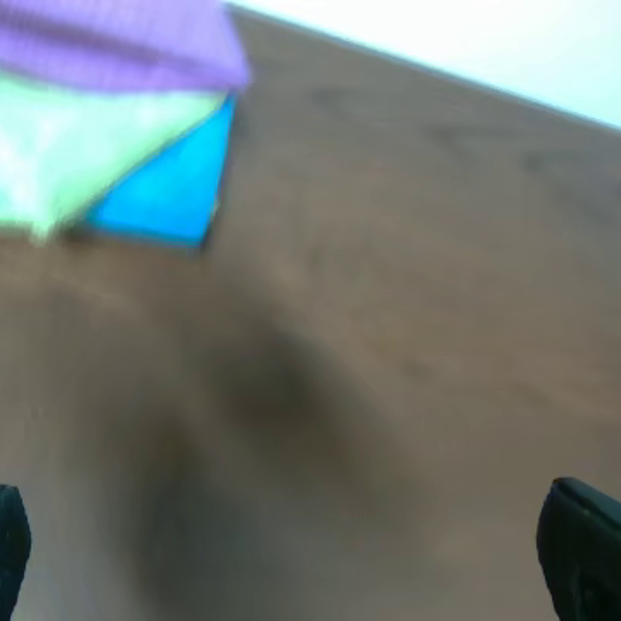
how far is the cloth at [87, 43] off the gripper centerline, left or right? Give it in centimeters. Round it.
Left: 9 cm
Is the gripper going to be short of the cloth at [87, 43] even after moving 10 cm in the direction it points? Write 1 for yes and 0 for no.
1
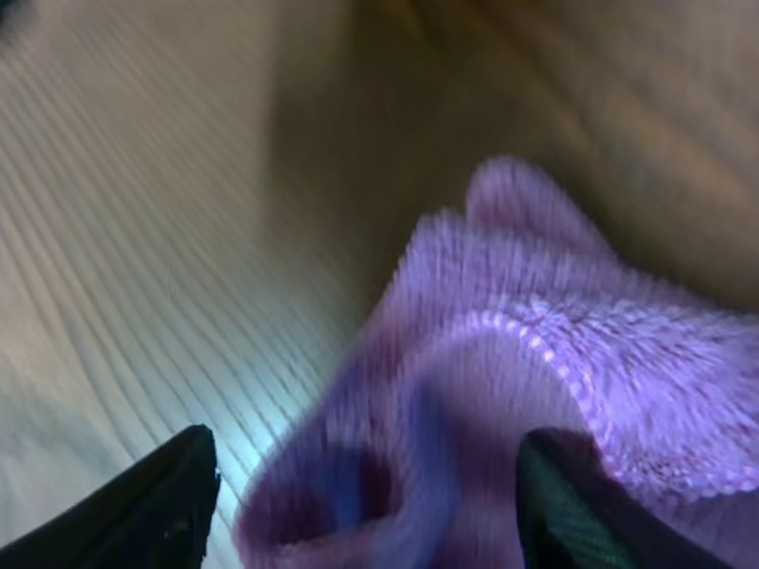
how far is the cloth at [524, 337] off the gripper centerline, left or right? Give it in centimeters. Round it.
Right: 3 cm
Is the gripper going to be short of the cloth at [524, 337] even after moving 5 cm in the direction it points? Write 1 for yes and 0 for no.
0
